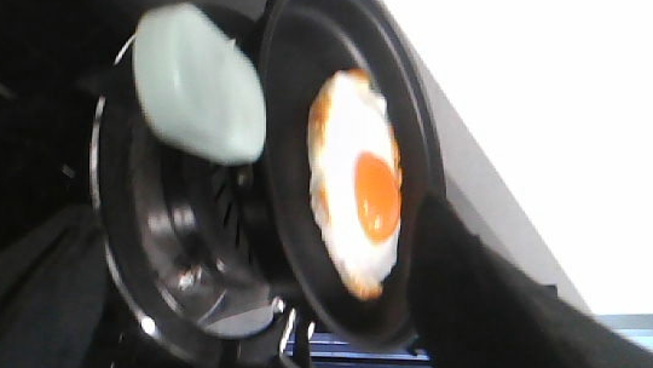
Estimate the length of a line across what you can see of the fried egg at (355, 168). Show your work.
Real size: about 11.5 cm
Opposite edges: (350, 70), (362, 298)
Apparent size = sqrt((362 - 350)^2 + (298 - 70)^2) = 228 px
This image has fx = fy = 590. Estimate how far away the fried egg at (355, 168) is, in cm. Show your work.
Distance = focal length * real size / apparent size = 590 * 11.5 / 228 = 29.8 cm
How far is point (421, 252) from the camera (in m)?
0.11
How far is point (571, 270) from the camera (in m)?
0.99
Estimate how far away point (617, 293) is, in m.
1.03
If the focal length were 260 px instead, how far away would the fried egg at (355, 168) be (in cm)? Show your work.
Distance = focal length * real size / apparent size = 260 * 11.5 / 228 = 13.1 cm
